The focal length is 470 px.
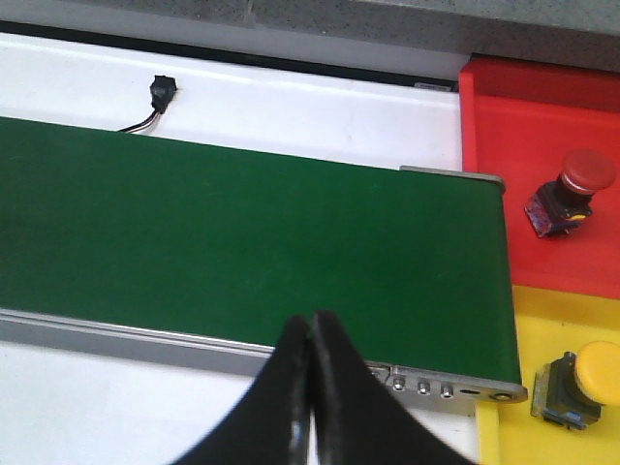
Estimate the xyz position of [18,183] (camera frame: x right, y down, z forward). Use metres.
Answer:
(-0.206, -0.027, 0.335)

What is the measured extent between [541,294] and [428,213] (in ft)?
0.338

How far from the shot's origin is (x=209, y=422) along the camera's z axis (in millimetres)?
321

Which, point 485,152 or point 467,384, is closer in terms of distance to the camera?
point 467,384

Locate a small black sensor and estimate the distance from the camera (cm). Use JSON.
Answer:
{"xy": [160, 90], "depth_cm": 46.8}

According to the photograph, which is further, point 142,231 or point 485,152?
point 485,152

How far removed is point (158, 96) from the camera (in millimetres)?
464

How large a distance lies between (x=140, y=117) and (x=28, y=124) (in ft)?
0.370

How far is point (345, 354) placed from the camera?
93mm

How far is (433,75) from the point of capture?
1.625 ft

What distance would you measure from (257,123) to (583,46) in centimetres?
30.3

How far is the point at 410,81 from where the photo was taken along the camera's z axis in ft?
1.660

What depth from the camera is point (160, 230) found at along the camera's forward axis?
1.046 ft

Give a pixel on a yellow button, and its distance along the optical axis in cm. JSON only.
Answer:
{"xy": [583, 382], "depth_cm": 27.9}

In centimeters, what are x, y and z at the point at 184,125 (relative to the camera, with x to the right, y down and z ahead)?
(-12.4, -9.4, 46.0)

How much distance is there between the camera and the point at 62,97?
1.551ft

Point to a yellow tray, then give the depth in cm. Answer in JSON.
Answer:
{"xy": [542, 320], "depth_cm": 35.9}

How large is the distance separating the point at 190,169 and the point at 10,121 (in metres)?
0.148

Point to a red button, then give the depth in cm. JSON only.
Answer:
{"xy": [570, 191], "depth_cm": 35.7}

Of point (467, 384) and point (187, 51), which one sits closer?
point (467, 384)

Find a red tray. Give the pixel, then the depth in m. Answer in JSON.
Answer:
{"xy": [523, 115], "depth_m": 0.480}

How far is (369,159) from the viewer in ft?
1.460
